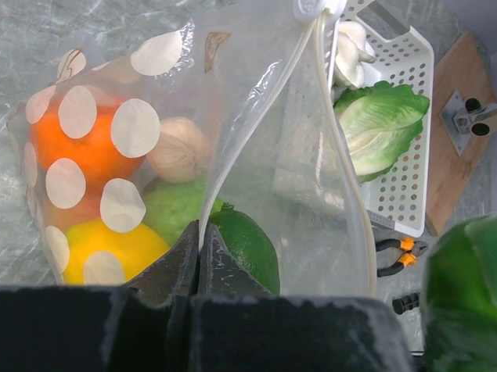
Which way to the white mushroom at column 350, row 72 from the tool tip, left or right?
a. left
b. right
b. right
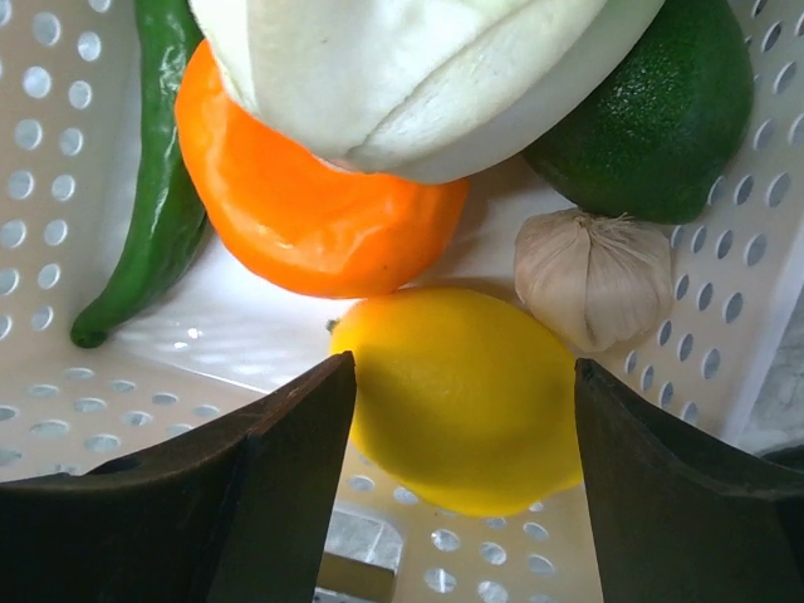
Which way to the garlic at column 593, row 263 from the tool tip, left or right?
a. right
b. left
a. right
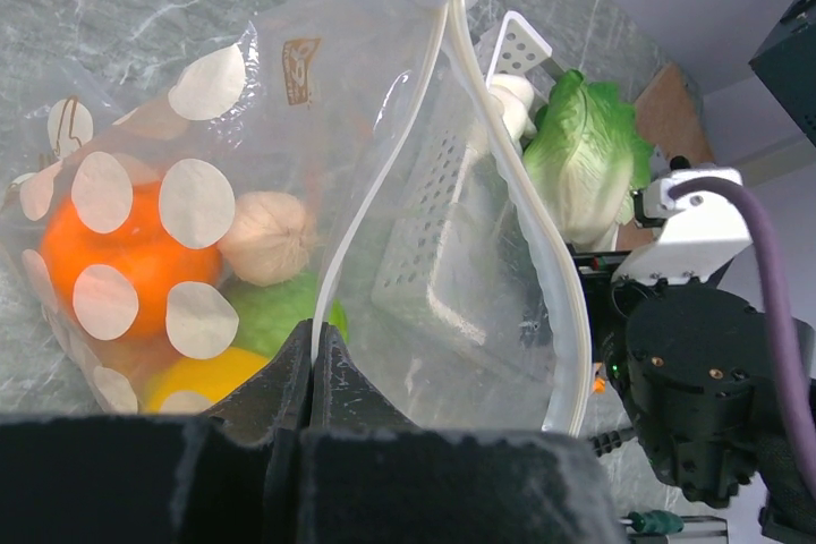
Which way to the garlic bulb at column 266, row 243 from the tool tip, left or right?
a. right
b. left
b. left
